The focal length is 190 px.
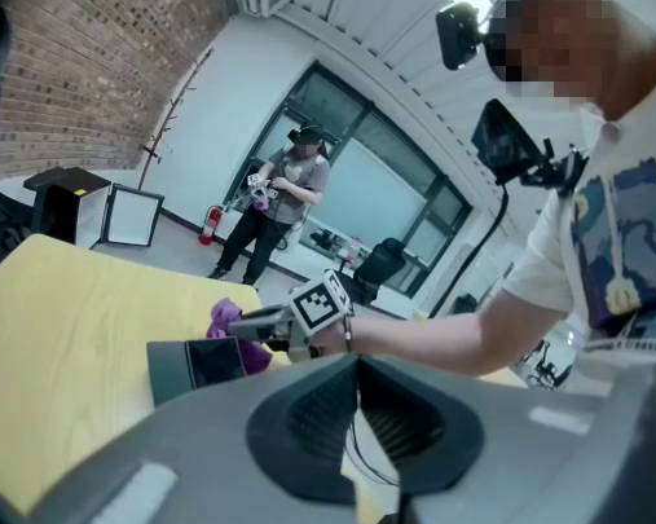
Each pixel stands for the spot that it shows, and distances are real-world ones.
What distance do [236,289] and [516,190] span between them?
11.200 ft

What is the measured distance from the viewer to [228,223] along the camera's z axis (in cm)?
214.4

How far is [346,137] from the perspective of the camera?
2247 mm

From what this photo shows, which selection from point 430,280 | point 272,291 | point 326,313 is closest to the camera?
point 326,313

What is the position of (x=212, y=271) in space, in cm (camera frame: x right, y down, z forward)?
(-104.1, 7.9, 167.1)

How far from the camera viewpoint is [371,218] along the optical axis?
268.8 cm

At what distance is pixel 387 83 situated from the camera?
1.695 metres

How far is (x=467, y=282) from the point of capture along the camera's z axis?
2555 millimetres

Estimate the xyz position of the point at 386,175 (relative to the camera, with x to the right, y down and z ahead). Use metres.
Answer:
(0.788, -1.216, 2.511)

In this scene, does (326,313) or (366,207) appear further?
(366,207)

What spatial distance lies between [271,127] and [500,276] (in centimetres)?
494.9

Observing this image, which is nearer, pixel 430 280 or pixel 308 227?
pixel 308 227

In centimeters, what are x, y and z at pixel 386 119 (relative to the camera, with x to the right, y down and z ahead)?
(72.8, -191.3, 220.1)

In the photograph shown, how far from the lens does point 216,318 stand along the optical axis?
11.77 inches

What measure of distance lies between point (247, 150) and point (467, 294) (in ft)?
11.993

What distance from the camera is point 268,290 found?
1936 mm

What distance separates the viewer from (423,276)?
3252 millimetres

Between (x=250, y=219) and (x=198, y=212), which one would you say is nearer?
(x=250, y=219)

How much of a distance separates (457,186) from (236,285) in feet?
11.311

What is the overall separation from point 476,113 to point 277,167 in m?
2.085

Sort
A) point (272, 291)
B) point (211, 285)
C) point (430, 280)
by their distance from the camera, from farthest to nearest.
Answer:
point (430, 280) → point (272, 291) → point (211, 285)

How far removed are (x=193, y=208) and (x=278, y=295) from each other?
1405 mm

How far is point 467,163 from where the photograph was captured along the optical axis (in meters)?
2.184
